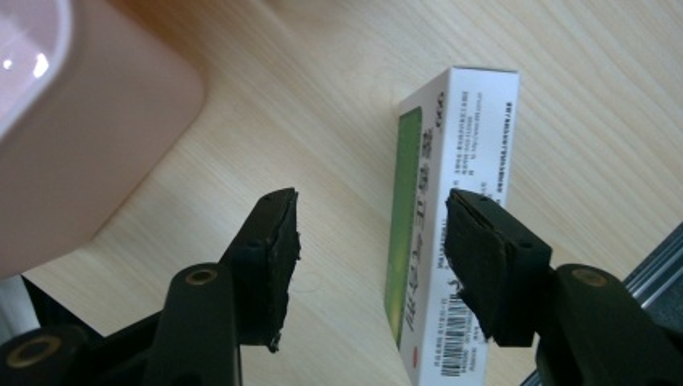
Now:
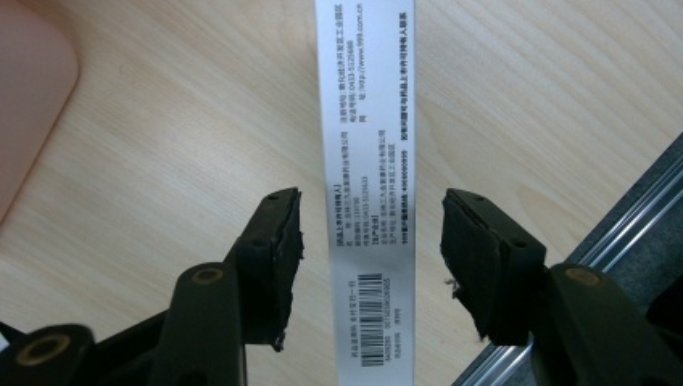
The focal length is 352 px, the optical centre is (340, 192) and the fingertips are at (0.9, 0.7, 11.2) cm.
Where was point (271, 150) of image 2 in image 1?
[347, 188]
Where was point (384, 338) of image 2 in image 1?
[463, 351]
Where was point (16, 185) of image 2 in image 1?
[125, 194]
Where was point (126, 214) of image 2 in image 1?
[210, 228]
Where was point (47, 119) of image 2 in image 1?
[170, 141]
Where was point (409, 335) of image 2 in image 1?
[484, 350]
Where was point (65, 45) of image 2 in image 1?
[200, 84]
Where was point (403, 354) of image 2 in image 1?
[476, 368]
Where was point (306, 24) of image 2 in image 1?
[392, 92]
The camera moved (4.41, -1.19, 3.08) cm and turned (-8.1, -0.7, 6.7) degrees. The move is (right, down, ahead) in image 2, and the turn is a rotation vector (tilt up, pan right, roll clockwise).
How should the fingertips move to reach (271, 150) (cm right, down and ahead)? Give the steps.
Same point in image 1: (347, 188)
Lens distortion: small
With the camera's turn undone = (347, 188) rotated by (8.1, 0.7, -6.7) degrees = (348, 137)
Parallax in x = 348 − 271 = 77 px
Pixels from centre = 348 − 340 = 8 px
Depth = (focal length × move right − pixels from centre × move ahead) ÷ parallax = (352 × 4.41 − 8 × 3.08) ÷ 77 = (1552.32 − 24.64) ÷ 77 = 1527.68 ÷ 77 = 19.8 cm
Right of the camera = (x − centre x) × depth ÷ focal length = (271 − 340) × 19.8 ÷ 352 = -3.9 cm
Down from the camera = (y − centre y) × depth ÷ focal length = (150 − 192) × 19.8 ÷ 352 = -2.4 cm
Offset = (right, down, depth) − fingertips = (-3.9, -2.4, 19.8) − (0.9, 0.7, 11.2) = (-4.8, -3.1, 8.6) cm
Between the fingers? no
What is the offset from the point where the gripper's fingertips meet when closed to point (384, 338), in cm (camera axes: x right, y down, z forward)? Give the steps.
Same point in image 1: (463, 351)
Lens distortion: small
With the camera's turn undone = (463, 351) rotated by (8.1, 0.7, -6.7) degrees = (476, 280)
Parallax in x = 476 − 384 = 92 px
Pixels from centre = 476 − 340 = 136 px
Depth = (focal length × move right − pixels from centre × move ahead) ÷ parallax = (352 × 4.41 − 136 × 3.08) ÷ 92 = (1552.32 − 418.88) ÷ 92 = 1133.44 ÷ 92 = 12.3 cm
Right of the camera = (x − centre x) × depth ÷ focal length = (384 − 340) × 12.3 ÷ 352 = 1.5 cm
Down from the camera = (y − centre y) × depth ÷ focal length = (338 − 192) × 12.3 ÷ 352 = 5.1 cm
Offset = (right, down, depth) − fingertips = (1.5, 5.1, 12.3) − (0.9, 0.7, 11.2) = (0.6, 4.4, 1.1) cm
Between the fingers? no
